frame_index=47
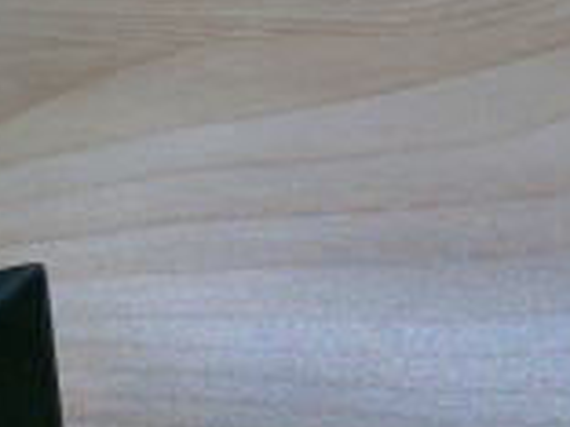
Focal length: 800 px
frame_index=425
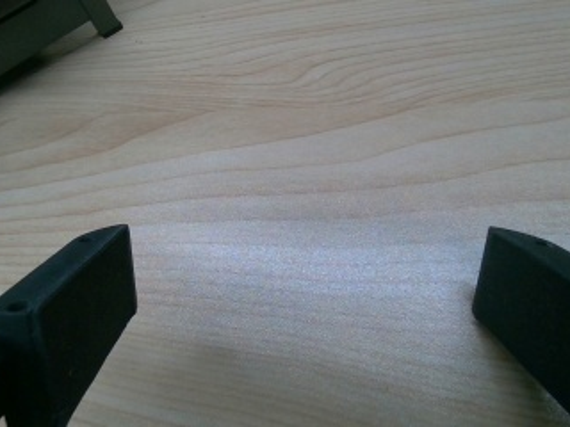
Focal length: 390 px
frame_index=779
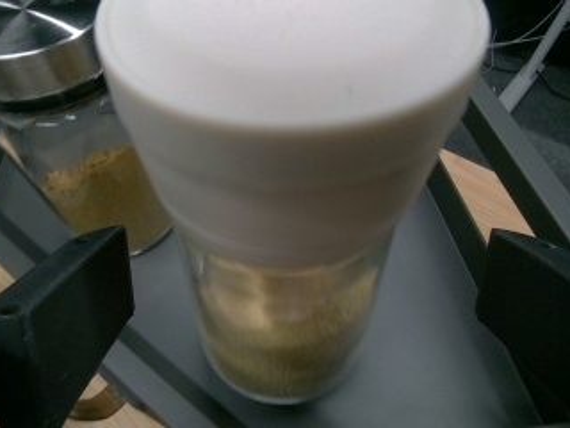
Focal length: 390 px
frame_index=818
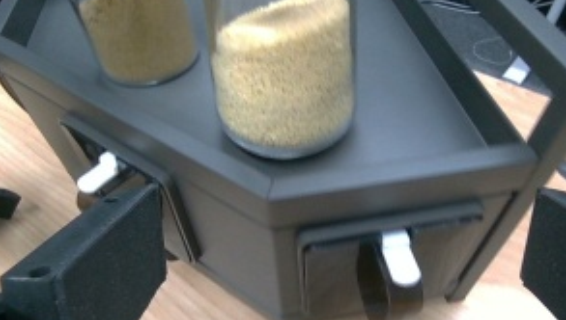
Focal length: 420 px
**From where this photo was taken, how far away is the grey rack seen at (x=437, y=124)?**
Approx. 21 cm.

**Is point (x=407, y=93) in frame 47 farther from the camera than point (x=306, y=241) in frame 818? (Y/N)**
N.

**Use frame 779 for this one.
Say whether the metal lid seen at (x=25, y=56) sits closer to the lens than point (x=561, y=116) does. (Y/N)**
Y.

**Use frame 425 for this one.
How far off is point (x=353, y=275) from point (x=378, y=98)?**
Approx. 6 cm.

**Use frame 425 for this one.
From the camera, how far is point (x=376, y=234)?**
Approx. 10 cm.

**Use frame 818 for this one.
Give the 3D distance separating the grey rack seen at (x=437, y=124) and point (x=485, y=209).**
Approx. 5 cm.

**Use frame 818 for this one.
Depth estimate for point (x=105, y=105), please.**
Approx. 20 cm.

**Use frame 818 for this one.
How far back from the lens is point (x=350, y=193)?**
Approx. 16 cm.

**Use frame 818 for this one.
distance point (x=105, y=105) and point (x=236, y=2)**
Approx. 8 cm.

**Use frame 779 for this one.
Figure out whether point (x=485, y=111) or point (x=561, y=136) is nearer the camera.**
Point (x=485, y=111).

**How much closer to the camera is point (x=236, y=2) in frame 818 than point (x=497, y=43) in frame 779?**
180 cm.

